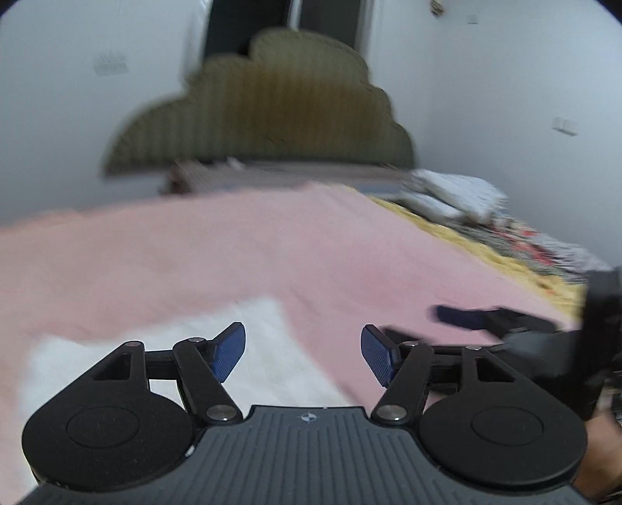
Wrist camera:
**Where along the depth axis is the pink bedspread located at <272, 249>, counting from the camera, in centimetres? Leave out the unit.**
44.8

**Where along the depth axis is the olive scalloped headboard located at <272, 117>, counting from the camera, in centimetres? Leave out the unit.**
139.1

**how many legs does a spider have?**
Eight legs

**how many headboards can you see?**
Just one

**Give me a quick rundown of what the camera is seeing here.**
A bedroom seen from a gripper camera, with the black gripper and its two blue-tipped jaws across the bottom. A large bed fills most of the view, with a scalloped headboard at the far end and folded bedding off to the right. The walls are pale, and there's a dark window behind the headboard.

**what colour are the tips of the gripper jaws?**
The jaw tips are dark blue.

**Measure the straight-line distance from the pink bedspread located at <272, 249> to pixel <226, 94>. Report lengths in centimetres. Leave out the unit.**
116.4

